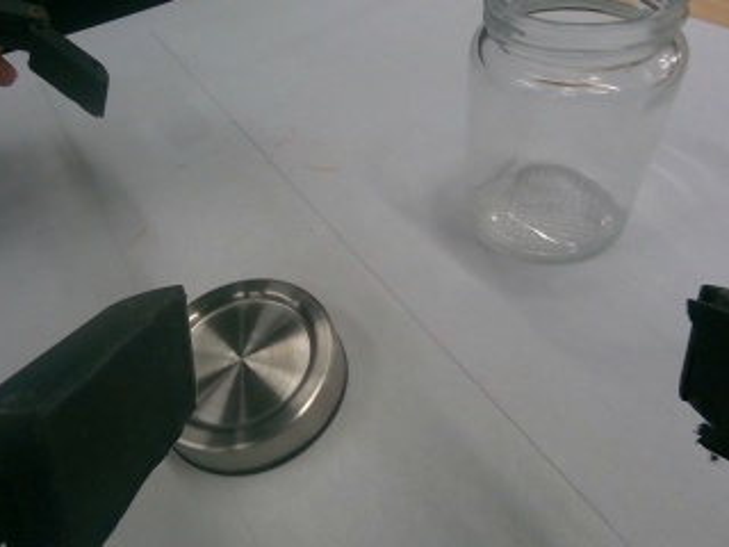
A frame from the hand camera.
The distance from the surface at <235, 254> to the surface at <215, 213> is 3 centimetres.
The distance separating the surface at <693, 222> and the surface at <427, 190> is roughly 12 centimetres.
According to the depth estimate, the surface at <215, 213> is 26 centimetres from the camera.
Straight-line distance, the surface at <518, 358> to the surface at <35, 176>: 30 centimetres.
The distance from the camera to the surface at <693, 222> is 22 centimetres.
